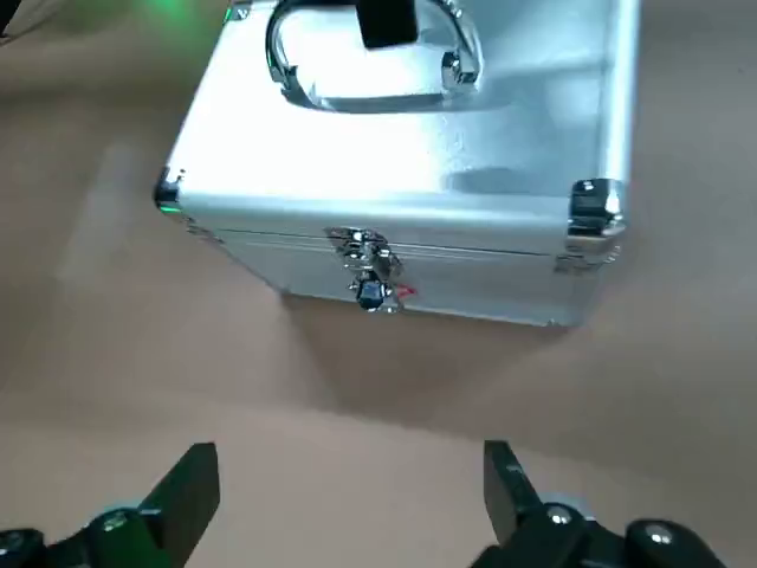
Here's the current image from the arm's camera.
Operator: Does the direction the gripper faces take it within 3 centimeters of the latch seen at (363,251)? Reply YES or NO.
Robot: NO
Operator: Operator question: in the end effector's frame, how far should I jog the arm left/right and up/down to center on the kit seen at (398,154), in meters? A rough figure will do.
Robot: right by 0.02 meters, up by 0.11 meters
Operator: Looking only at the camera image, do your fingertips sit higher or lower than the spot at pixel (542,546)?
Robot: higher
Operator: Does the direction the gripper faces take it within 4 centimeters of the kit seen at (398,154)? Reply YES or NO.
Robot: NO
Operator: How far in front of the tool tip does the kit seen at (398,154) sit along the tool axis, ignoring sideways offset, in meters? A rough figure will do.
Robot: 0.08 meters
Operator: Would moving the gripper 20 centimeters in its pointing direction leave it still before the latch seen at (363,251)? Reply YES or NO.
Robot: NO
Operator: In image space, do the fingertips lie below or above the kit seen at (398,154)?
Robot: below
